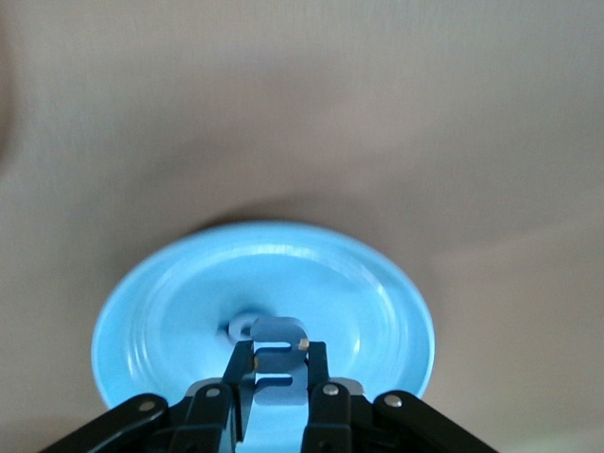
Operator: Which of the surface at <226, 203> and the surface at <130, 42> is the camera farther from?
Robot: Probably the surface at <226, 203>.
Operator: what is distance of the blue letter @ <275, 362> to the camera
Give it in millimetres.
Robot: It's about 144 mm away.
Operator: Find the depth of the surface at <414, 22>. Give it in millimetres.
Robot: It's roughly 162 mm from the lens.
